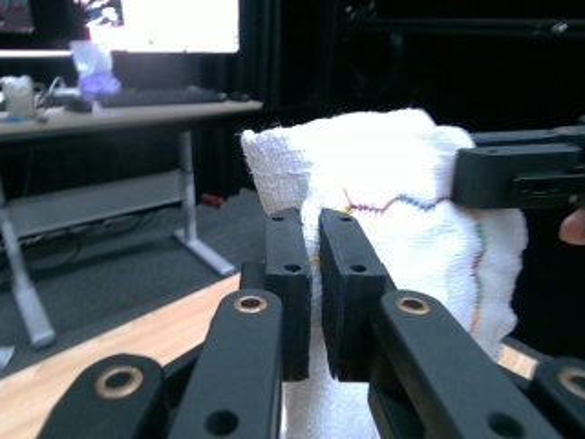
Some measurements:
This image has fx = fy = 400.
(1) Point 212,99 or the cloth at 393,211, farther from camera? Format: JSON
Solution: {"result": "point 212,99"}
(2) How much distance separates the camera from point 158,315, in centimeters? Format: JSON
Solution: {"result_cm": 54.0}
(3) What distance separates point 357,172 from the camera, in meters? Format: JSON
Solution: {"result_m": 0.153}
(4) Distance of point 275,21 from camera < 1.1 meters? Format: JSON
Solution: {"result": false}
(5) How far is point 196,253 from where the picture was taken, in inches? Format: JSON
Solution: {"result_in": 73.9}
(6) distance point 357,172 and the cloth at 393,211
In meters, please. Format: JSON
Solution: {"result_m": 0.021}
